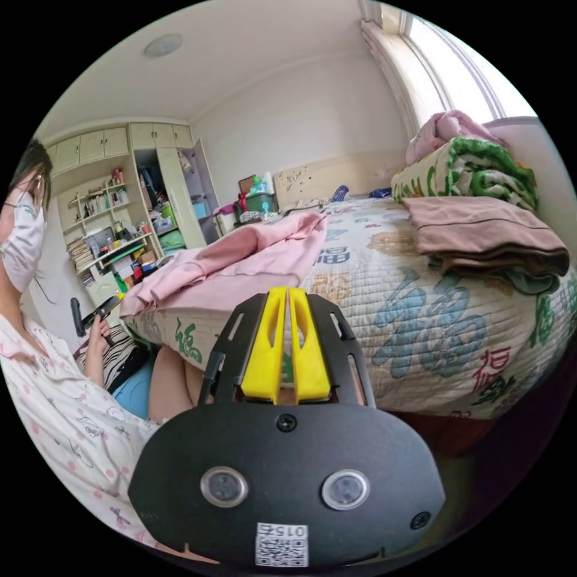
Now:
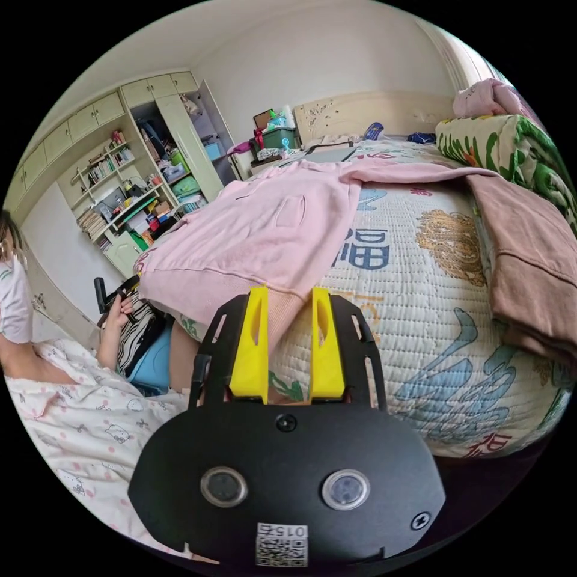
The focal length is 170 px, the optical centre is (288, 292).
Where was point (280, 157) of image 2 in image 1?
[261, 219]
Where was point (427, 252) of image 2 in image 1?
[375, 250]
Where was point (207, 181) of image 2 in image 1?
[191, 238]
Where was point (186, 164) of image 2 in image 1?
[174, 218]
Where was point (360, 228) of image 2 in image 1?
[329, 248]
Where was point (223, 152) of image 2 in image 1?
[209, 213]
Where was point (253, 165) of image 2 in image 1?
[236, 226]
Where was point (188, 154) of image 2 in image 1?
[177, 209]
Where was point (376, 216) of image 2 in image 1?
[340, 242]
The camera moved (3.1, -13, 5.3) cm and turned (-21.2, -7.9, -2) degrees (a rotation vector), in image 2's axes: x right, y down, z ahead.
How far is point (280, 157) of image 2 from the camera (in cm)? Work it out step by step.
Match in image 1: (261, 219)
Lens distortion: too large to triangulate
Depth by eye ~ 180.1 cm
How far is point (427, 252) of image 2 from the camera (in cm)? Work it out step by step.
Match in image 1: (375, 250)
Lens distortion: too large to triangulate
Depth by eye ~ 18.7 cm
